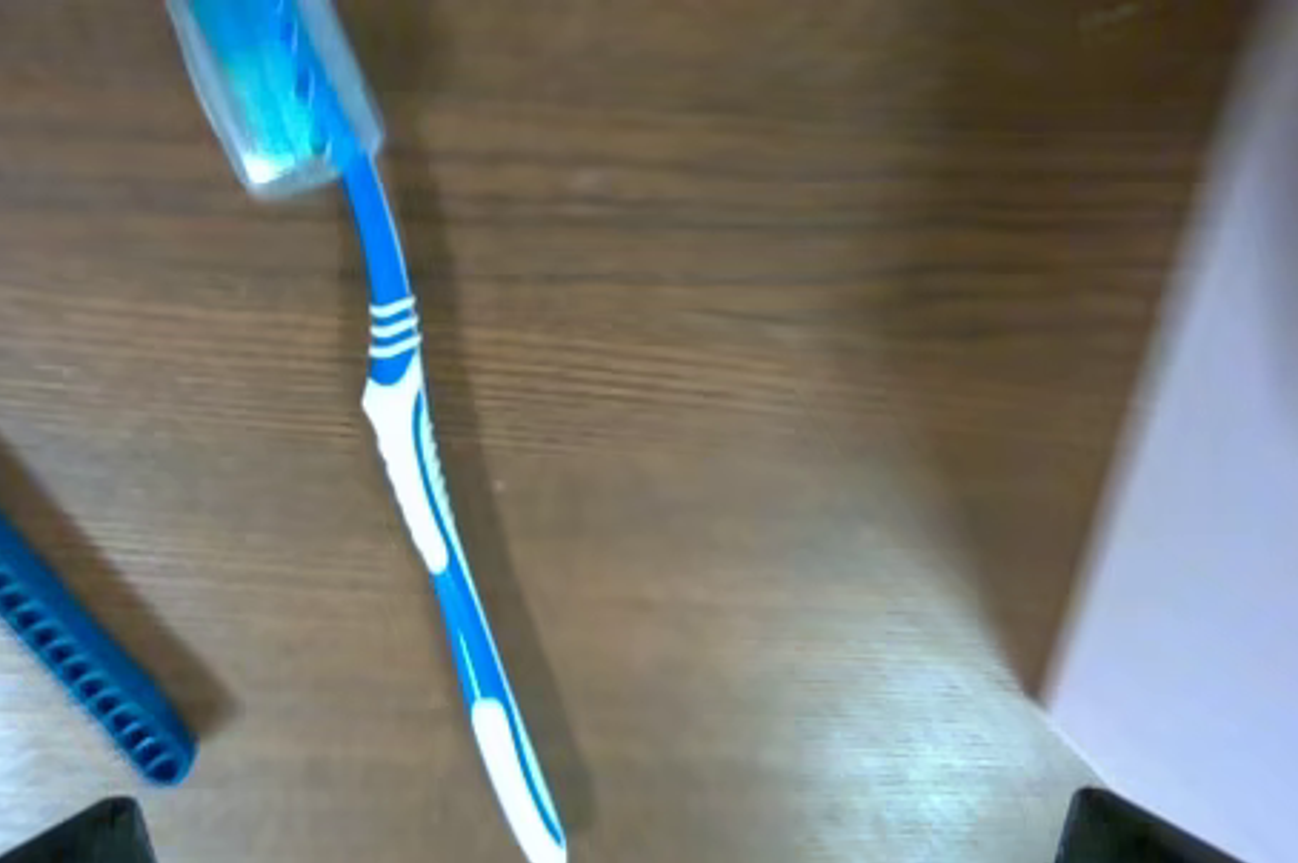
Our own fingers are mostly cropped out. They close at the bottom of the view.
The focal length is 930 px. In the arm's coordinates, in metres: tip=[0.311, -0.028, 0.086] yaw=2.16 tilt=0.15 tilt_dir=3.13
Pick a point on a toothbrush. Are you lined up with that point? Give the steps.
Toothbrush: pixel (264, 52)
Where the gripper would land: (568, 522)
Error right in the picture ≈ -0.048 m
Error up in the picture ≈ 0.084 m
Picture right, in the arm's axes = (cos(yaw), sin(yaw)) = (cos(2.16), sin(2.16)) = (-0.556, 0.831)
Picture up, in the arm's axes = (-sin(yaw), cos(yaw)) = (-0.831, -0.556)
Move = error right × picture right + error up × picture up = -0.048 × (-0.556, 0.831) + 0.084 × (-0.831, -0.556) = (-0.043, -0.087) m
Goal = tip + move = (0.311, -0.028) + (-0.043, -0.087) = (0.268, -0.115) m
Distance to move = √((-0.043)² + (-0.087)²) = 0.097 m
Lined up (within 0.02 m)? 0.097 ≥ 0.02, so no
